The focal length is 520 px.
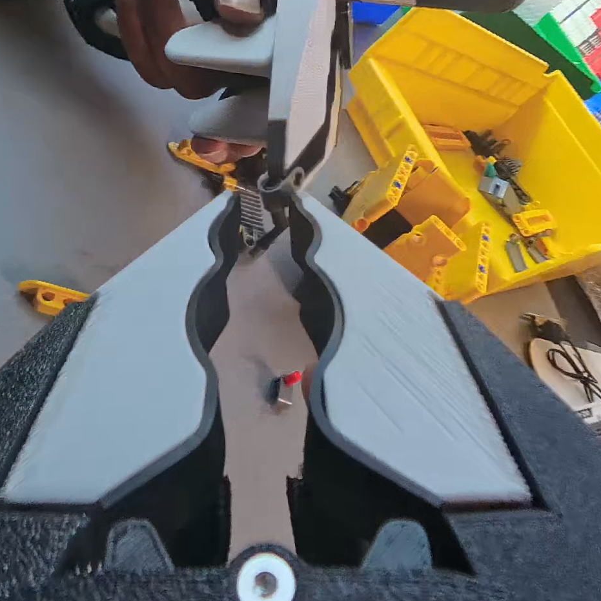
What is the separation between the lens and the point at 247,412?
23.3cm

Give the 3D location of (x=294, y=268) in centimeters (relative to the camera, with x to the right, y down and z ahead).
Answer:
(-0.5, -2.1, 29.7)

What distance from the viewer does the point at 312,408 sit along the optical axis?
7.7cm

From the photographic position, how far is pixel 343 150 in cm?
39.6

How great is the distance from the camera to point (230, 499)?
0.209m

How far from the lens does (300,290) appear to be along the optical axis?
290mm

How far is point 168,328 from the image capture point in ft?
0.289

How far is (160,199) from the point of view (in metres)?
0.255

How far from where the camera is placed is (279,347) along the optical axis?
262mm

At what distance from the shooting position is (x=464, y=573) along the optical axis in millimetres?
63
